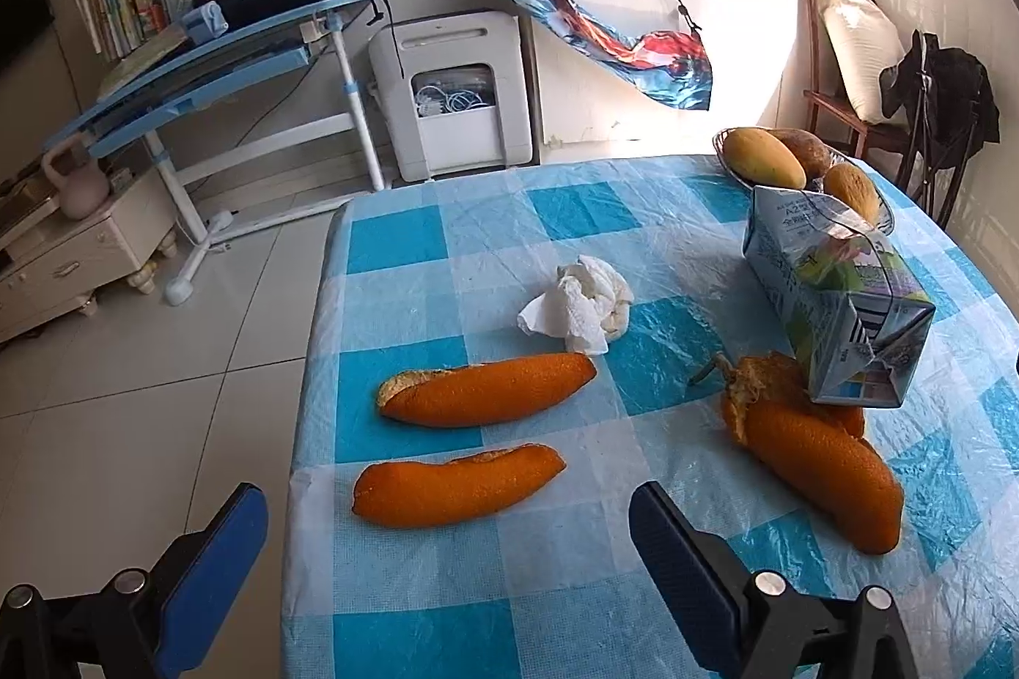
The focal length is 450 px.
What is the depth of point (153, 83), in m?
0.677
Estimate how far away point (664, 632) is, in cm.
10.5
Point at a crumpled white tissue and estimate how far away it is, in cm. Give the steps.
Location: (577, 305)
Edges: (553, 287), (614, 339)
Size in the image = √((614 - 553)² + (339 - 287)²) = 80 px
True size ≈ 3.3 cm
Depth = focal length · true size / size in the image = 450 · 3.3 / 80 = 18.6 cm
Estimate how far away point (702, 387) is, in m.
0.159
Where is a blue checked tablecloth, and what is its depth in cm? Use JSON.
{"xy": [434, 677], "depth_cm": 10.8}
